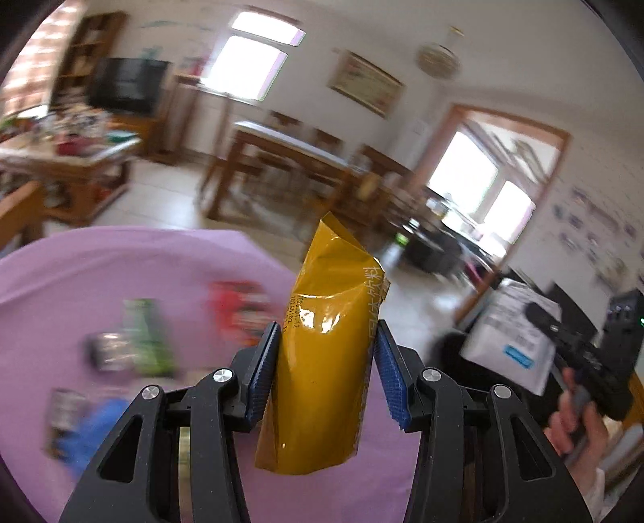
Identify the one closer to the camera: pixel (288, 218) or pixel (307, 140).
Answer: Pixel (288, 218)
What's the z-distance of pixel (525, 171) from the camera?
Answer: 294 centimeters
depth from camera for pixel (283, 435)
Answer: 8 centimeters
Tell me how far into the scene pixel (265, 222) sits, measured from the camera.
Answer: 219 centimeters
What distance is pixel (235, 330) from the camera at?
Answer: 22 centimeters
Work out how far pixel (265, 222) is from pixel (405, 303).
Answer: 147 centimeters
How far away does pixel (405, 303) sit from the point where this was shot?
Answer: 217 centimeters
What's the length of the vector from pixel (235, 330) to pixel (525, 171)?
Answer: 483 centimeters
